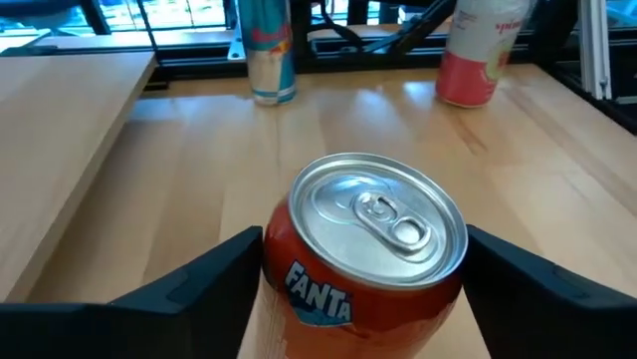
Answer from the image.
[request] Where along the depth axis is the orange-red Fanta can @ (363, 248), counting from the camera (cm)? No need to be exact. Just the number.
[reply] 8
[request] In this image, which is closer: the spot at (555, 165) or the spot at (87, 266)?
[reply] spot at (87, 266)
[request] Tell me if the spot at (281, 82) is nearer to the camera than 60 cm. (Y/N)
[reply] Y
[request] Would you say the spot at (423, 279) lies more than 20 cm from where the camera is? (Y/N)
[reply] N
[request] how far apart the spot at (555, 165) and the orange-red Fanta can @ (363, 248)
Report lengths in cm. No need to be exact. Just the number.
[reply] 30
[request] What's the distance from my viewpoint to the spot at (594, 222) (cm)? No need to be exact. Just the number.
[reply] 25
